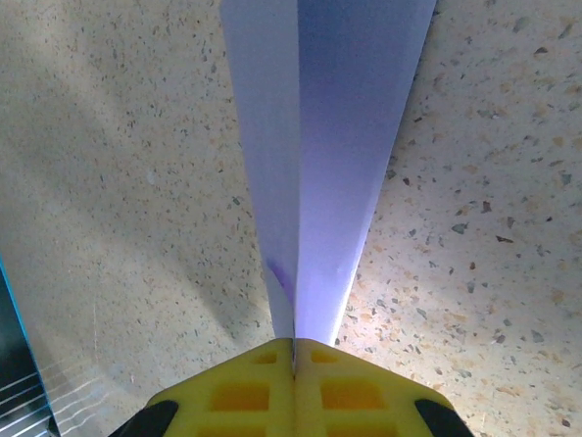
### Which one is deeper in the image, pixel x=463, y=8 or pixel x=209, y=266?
pixel x=209, y=266

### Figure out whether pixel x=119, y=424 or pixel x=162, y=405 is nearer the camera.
pixel x=162, y=405

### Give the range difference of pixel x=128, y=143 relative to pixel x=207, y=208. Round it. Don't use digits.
four centimetres

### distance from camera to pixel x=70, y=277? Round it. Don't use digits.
thirty-five centimetres

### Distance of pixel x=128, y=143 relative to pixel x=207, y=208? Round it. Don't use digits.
eight centimetres

